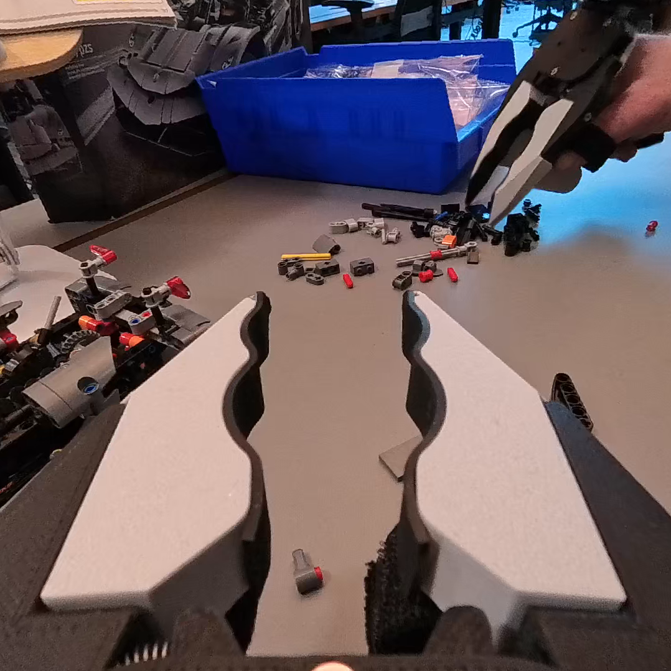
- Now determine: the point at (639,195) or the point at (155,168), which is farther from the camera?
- Farther: the point at (155,168)
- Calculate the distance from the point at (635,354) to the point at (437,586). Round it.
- roughly 25cm
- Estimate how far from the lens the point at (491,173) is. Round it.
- 43cm or so.
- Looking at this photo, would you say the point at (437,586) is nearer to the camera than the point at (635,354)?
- yes
